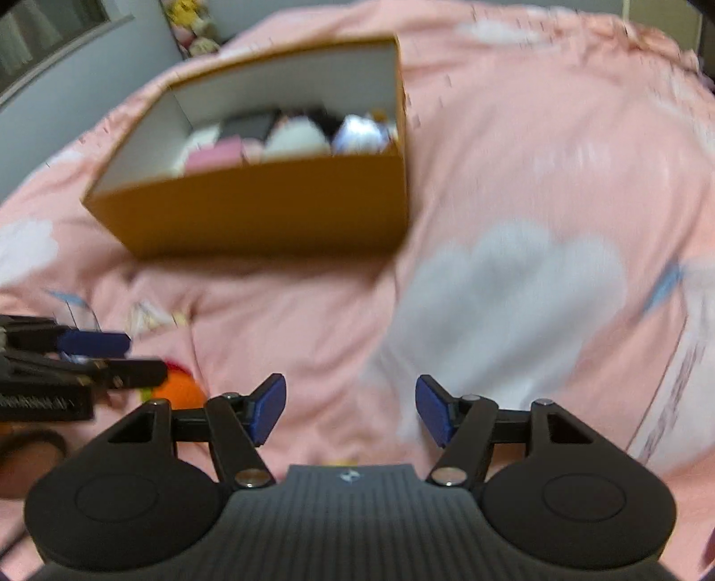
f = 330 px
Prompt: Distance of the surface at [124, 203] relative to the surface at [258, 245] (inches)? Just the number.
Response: 5.0

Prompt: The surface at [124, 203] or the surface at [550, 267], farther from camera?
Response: surface at [124, 203]

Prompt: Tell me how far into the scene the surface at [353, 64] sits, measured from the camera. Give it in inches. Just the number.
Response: 11.7

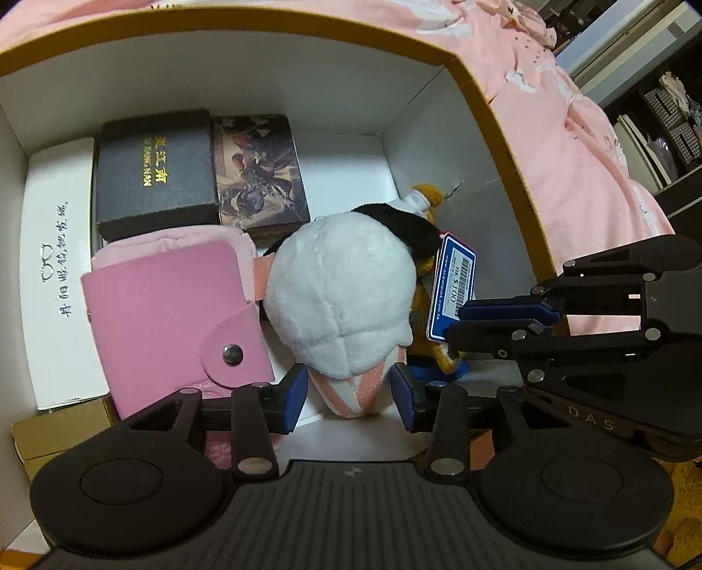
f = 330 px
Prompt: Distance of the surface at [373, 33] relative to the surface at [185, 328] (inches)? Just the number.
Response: 7.3

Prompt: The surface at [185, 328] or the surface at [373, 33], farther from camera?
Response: surface at [373, 33]

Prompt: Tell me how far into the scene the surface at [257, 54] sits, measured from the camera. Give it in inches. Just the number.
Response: 5.6

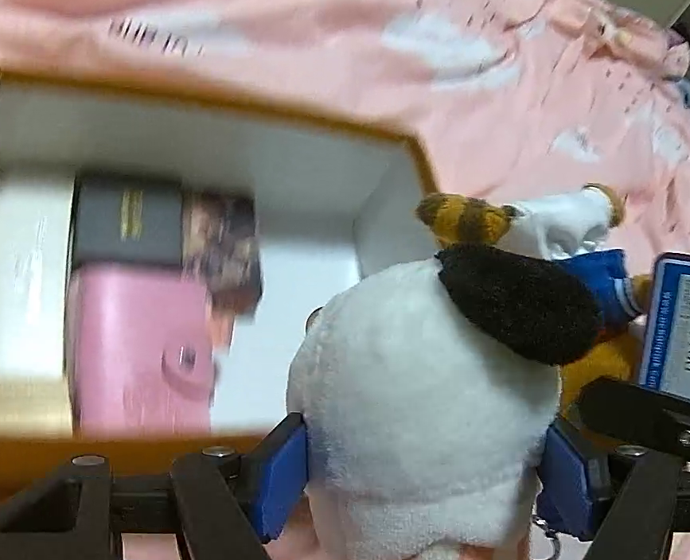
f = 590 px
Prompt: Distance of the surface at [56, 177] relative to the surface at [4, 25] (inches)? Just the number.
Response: 6.5

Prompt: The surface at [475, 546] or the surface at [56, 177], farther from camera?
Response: surface at [56, 177]

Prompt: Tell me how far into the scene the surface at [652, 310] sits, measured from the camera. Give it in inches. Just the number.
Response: 6.8

